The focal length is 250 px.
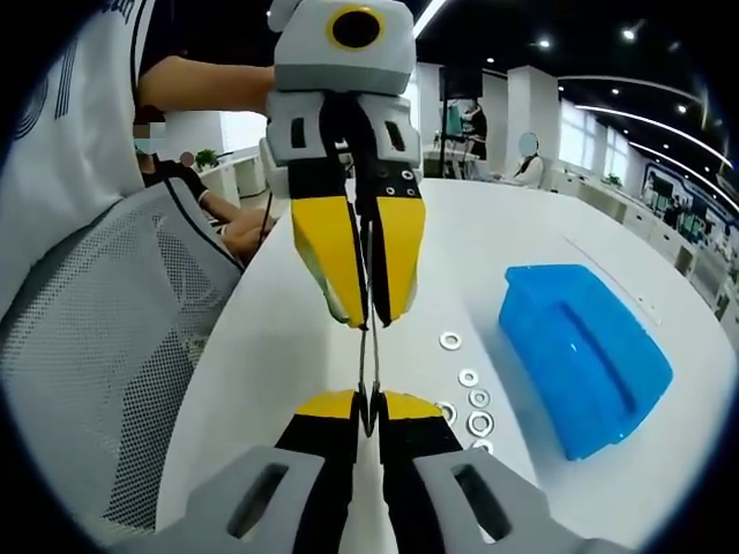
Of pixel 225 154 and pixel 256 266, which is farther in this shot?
pixel 225 154

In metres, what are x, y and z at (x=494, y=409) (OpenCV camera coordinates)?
(0.085, 0.087, 0.136)

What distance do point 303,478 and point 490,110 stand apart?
519.7cm

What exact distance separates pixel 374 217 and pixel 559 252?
0.400 meters

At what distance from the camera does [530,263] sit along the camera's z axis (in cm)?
29.5

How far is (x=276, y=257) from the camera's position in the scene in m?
0.314

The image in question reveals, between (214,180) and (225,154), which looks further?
(225,154)

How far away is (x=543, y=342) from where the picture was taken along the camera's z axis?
139 millimetres

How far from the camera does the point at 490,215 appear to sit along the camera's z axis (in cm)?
45.6

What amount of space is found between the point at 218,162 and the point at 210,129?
1.060m

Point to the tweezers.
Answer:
[377,360]

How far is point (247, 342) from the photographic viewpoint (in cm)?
19.0

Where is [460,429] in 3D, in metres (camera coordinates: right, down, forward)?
(0.056, 0.094, 0.128)

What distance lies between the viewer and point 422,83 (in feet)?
10.428

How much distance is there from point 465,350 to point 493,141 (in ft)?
16.288

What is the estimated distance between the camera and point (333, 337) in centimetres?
19.8

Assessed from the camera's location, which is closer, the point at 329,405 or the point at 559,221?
the point at 329,405

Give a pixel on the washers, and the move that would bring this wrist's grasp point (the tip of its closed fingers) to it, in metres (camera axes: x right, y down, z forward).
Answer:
(468,382), offset (0.066, 0.011, 0.031)

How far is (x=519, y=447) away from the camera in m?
0.109
